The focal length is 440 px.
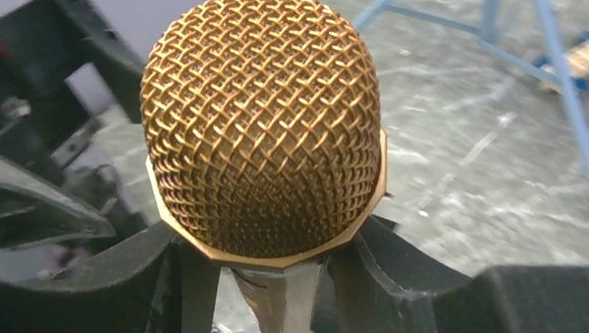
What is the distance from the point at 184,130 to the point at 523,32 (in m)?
0.644

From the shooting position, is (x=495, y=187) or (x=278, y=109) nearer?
(x=278, y=109)

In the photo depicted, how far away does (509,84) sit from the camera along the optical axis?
1.823 feet

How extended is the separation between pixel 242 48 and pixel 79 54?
24.9 cm

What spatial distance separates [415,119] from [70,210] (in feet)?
1.485

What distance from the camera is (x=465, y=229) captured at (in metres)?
0.479

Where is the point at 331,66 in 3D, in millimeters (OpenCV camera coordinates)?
(7, -18, 78)

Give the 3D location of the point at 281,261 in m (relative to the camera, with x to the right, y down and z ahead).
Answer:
(-0.003, 0.019, 0.091)

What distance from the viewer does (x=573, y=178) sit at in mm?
473

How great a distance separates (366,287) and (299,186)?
21mm

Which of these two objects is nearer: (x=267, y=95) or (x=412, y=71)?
(x=267, y=95)

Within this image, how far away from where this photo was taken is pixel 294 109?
0.248 feet

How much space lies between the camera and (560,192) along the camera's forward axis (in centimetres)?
47.0

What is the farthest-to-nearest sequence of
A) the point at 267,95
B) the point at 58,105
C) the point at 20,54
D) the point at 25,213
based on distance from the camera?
1. the point at 58,105
2. the point at 20,54
3. the point at 25,213
4. the point at 267,95

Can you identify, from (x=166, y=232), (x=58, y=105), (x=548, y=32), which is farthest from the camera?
(x=548, y=32)

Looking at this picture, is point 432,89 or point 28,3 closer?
point 28,3

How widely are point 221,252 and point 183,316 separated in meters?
0.016

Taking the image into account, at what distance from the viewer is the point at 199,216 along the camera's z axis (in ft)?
0.272

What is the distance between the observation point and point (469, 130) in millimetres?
538

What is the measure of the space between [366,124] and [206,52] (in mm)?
32

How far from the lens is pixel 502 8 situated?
0.627 m

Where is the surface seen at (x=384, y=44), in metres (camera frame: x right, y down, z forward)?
(0.137, -0.186, 0.652)

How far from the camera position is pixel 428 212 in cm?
50.0
